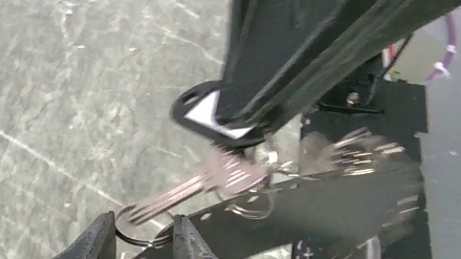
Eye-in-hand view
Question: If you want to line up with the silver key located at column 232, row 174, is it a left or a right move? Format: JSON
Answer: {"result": "right"}

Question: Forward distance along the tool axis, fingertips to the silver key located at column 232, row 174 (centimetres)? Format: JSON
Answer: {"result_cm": 0.7}

